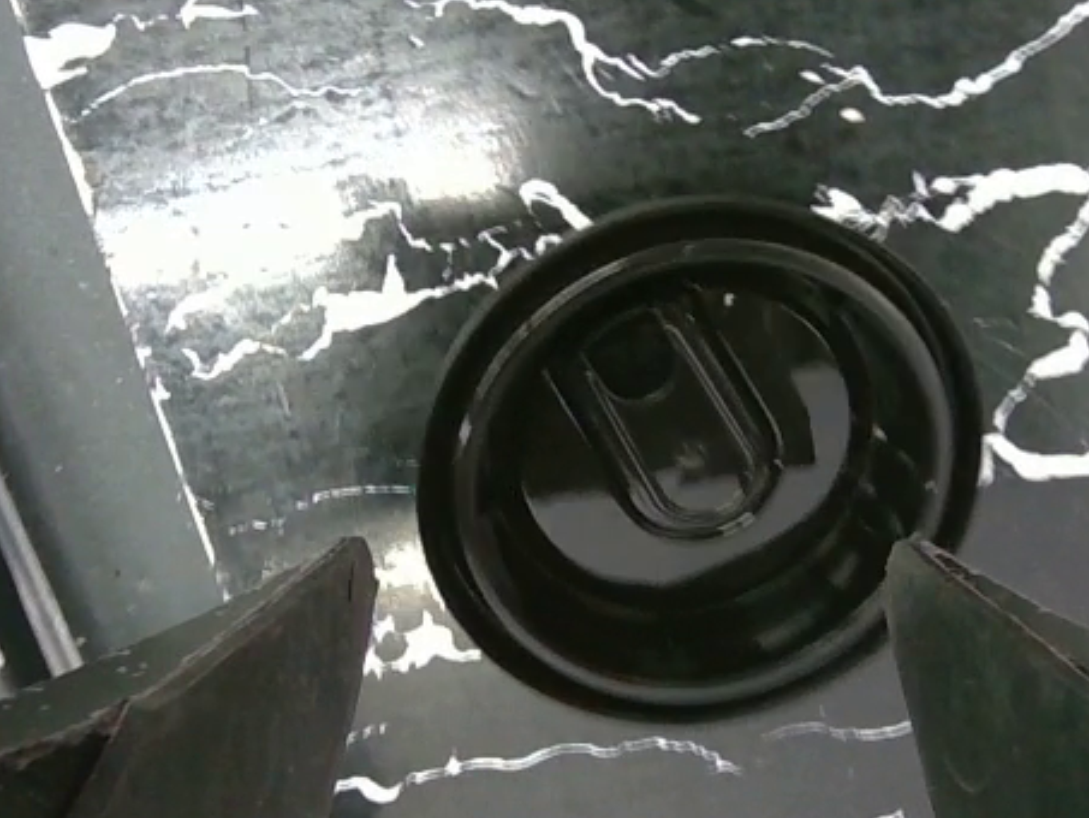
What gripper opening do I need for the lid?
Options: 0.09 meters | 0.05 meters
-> 0.09 meters
